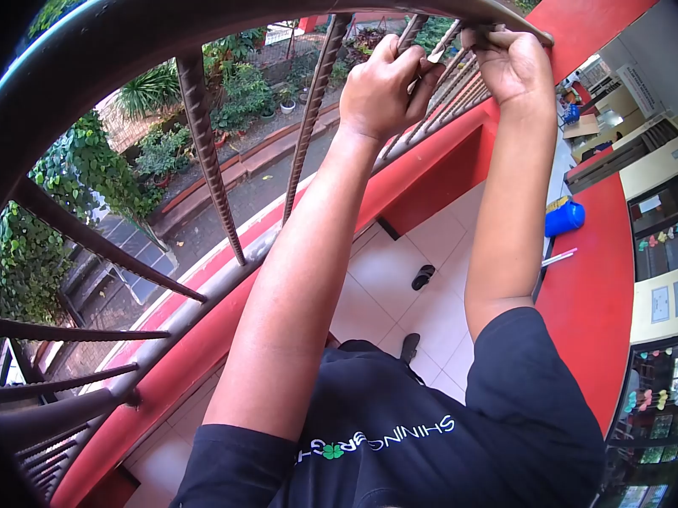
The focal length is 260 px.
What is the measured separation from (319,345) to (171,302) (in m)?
0.415

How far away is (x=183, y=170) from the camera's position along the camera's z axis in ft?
15.784

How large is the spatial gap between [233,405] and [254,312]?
84 millimetres

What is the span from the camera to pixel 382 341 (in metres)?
1.763

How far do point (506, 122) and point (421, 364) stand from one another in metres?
1.925

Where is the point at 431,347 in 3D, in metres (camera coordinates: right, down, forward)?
(0.705, 0.727, 1.844)

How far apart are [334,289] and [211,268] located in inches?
14.58

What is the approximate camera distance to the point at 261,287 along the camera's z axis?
0.726ft

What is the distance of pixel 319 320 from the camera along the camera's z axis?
23.3 centimetres

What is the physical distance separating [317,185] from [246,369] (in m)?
0.182

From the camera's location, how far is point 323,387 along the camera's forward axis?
0.338 metres

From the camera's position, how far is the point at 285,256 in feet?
0.739

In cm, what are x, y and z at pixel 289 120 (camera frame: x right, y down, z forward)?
(-138.1, -354.6, 623.2)

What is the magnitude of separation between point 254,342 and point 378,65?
0.895 ft

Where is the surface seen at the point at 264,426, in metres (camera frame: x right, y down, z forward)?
(-0.061, 0.135, 0.166)

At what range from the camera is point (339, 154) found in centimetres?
25.9

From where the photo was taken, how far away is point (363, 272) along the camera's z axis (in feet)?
6.462

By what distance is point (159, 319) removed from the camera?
452mm
